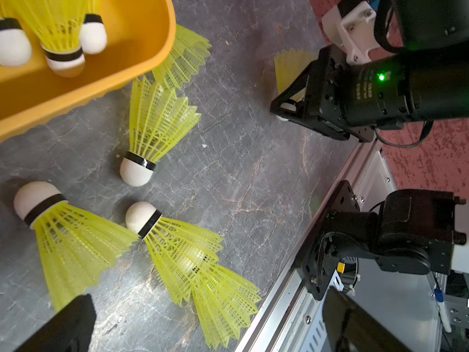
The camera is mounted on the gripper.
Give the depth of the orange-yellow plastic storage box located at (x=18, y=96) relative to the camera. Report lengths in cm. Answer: 17.3 centimeters
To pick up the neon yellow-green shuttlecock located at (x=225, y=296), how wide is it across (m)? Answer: 0.055 meters
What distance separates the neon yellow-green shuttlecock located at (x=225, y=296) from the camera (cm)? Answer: 20.9 centimeters
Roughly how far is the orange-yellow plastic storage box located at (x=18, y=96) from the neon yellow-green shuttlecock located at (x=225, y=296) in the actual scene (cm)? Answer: 21.7 centimeters
